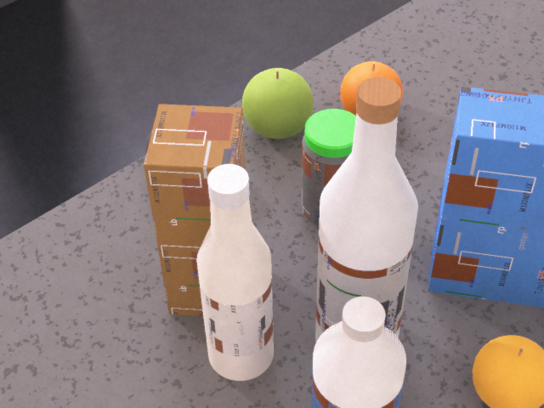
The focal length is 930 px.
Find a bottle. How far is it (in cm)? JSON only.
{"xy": [359, 360], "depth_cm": 65.9}
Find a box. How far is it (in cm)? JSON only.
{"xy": [185, 189], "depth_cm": 74.4}
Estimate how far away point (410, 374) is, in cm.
83.0
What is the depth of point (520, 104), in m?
0.76
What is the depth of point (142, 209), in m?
0.97
